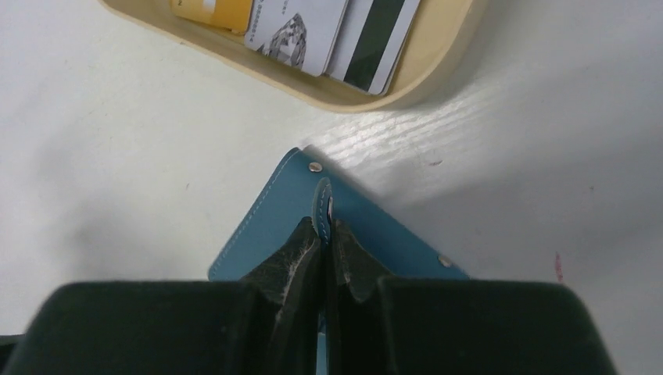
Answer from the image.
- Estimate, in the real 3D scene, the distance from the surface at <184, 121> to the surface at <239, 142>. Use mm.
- Approx. 45 mm.
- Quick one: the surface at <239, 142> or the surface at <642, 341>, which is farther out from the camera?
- The surface at <239, 142>.
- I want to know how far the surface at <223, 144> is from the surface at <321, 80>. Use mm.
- Approx. 83 mm.
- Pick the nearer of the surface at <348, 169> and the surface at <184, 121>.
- The surface at <348, 169>.
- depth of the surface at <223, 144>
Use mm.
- Approx. 204 mm.
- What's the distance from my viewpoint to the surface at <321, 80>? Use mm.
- Approx. 151 mm.
